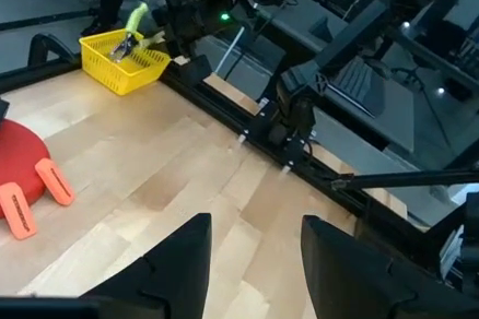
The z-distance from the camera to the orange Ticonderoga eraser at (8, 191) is 14.3 inches.
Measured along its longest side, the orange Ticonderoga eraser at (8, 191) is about 2.4 inches.
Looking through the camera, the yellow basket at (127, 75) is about 23.3 inches away.
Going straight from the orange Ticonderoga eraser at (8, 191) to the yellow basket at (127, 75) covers 11.7 inches.
